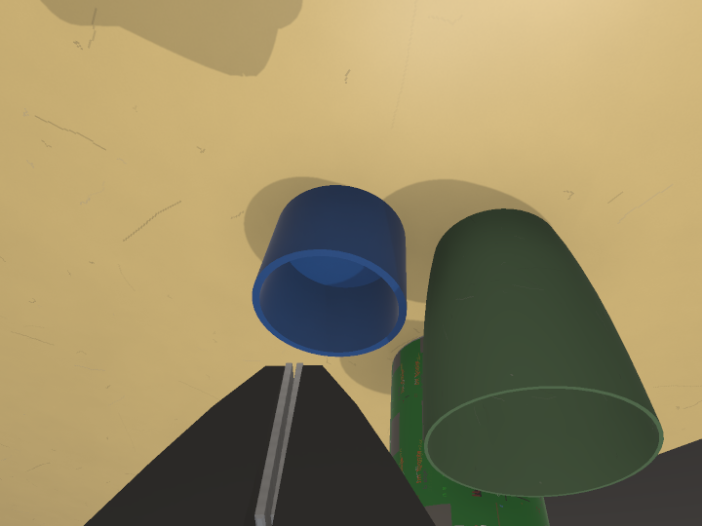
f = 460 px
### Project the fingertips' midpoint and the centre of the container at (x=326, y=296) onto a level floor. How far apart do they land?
approx. 7.4 cm

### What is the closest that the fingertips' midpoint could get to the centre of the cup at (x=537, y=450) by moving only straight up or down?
approx. 10.5 cm

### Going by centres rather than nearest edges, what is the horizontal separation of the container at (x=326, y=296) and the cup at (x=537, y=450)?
approx. 7.7 cm

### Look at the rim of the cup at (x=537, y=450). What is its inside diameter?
approx. 7.2 cm

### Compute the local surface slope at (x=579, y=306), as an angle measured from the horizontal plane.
approx. 88 deg

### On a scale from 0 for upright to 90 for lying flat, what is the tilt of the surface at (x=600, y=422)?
approx. 1 deg

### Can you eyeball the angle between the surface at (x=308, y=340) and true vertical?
approx. 1 deg

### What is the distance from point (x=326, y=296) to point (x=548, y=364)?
approx. 12.6 cm

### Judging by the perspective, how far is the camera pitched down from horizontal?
approx. 48 deg

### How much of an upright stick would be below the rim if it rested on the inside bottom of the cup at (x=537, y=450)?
approx. 9.4 cm

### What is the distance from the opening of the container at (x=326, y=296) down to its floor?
approx. 4.2 cm

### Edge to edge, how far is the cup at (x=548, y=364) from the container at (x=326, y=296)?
approx. 0.8 cm

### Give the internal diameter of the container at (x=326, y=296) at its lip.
approx. 5.9 cm

